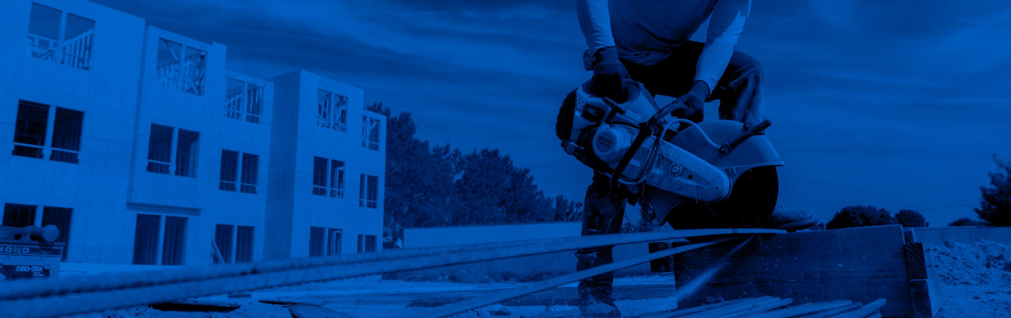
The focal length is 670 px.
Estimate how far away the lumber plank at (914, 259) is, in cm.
192.9
